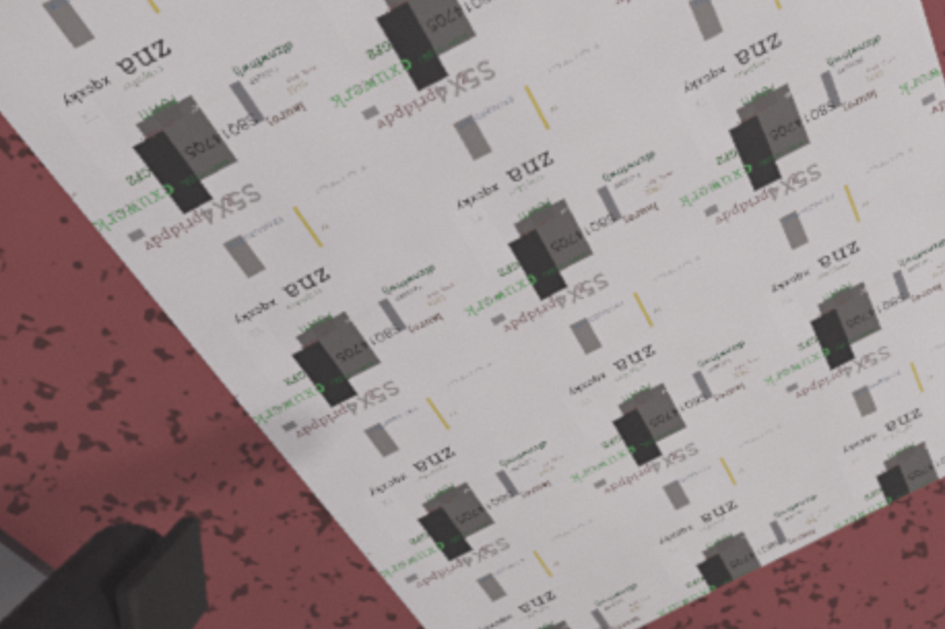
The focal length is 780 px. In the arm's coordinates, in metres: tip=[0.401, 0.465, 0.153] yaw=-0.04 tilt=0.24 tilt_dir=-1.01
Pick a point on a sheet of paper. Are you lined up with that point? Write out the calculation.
Sheet of paper: pixel (494, 126)
Going straight down, the gripper lands at: (526, 234)
Error right in the picture ≈ -0.006 m
Error up in the picture ≈ 0.031 m
Picture right, in the arm's axes = (cos(yaw), sin(yaw)) = (cos(-0.04), sin(-0.04)) = (0.999, -0.040)
Picture up, in the arm's axes = (-sin(yaw), cos(yaw)) = (0.040, 0.999)
Move = error right · picture right + error up · picture up = -0.006 · (0.999, -0.040) + 0.031 · (0.040, 0.999) = (-0.005, 0.031) m
Target = tip + move = (0.401, 0.465) + (-0.005, 0.031) = (0.396, 0.496) m
Length of the move = √((-0.005)² + 0.031²) = 0.031 m
Lined up (within 0.02 m)? 0.031 ≥ 0.02, so no
